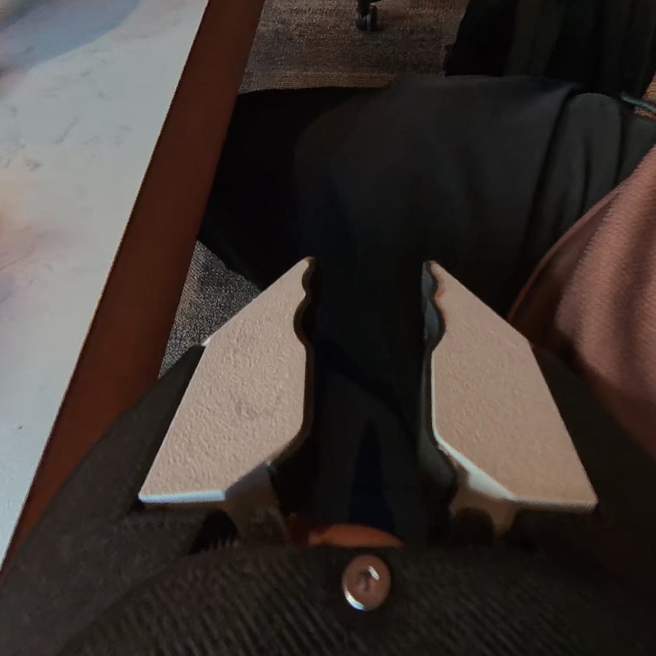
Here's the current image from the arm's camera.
Quick sanity check: the surface at (203, 203) more than 10 cm out from the camera? Reply YES or NO. Answer: YES.
What's the spatial distance between the surface at (203, 203) and the surface at (280, 427)? (Unit: centimetres) Leave out the unit. Answer: 9.9
What depth does the camera see the surface at (519, 382) at? (Unit: centimetres) Leave out the unit. Answer: 8.0
Check whether the distance from the camera to the surface at (448, 124) is below 40 cm. Reply YES or NO. Answer: YES.
Does the surface at (280, 427) appear deeper in the image than the surface at (327, 106)? Reply YES or NO. Answer: NO.
Report the depth value at the surface at (610, 381). (Unit: centimetres) Leave out the unit. Answer: 10.3
